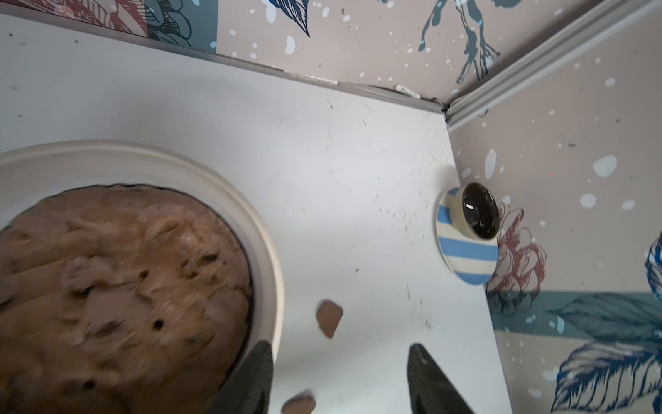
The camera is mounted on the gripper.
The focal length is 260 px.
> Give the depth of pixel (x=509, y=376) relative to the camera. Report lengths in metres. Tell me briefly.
Somewhere near 0.583 meters.
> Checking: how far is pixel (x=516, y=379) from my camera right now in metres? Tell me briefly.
Close to 0.571 meters.
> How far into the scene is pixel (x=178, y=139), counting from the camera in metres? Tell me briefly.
Looks like 0.350 meters.
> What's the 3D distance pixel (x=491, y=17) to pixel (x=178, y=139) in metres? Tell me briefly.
It's about 0.562 meters.
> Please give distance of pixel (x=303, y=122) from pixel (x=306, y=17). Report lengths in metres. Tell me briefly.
They're about 0.152 meters apart.
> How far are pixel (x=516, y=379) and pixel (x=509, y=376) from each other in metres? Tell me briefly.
0.015 meters or so.
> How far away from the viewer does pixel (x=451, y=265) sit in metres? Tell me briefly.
About 0.522 meters.
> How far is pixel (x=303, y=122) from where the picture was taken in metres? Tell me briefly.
It's about 0.445 meters away.
